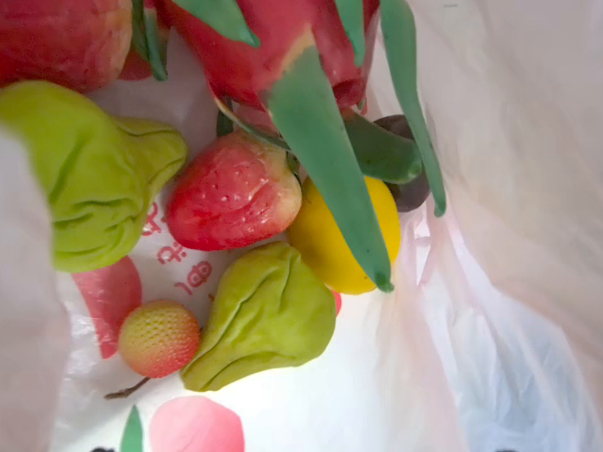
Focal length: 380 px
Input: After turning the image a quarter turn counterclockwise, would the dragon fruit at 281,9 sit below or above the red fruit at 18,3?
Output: above
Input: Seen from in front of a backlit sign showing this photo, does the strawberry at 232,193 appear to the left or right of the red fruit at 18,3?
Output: right
